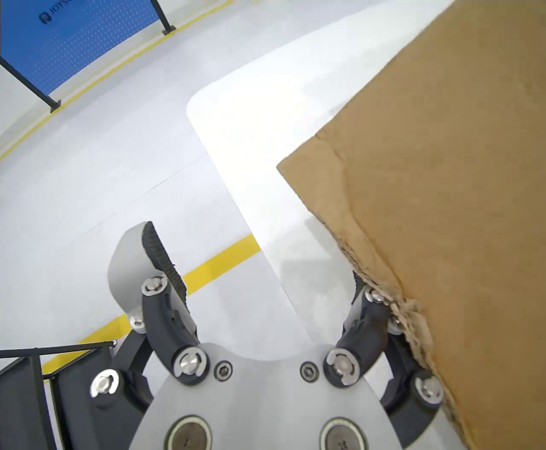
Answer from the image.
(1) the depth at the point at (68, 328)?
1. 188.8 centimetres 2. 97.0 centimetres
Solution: 2
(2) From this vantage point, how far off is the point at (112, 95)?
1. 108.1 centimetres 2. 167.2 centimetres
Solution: 2
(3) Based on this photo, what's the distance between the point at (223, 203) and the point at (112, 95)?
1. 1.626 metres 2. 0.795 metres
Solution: 1
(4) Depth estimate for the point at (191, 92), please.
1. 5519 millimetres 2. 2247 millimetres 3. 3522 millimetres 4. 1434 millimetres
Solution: 4
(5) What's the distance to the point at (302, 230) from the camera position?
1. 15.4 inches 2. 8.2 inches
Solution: 2
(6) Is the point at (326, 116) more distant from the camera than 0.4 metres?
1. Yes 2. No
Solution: 2
